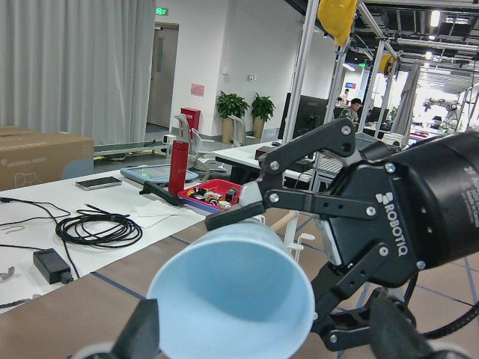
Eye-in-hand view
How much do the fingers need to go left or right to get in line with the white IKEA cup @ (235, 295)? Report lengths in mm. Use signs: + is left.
17
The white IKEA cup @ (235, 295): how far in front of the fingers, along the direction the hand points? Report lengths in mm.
53
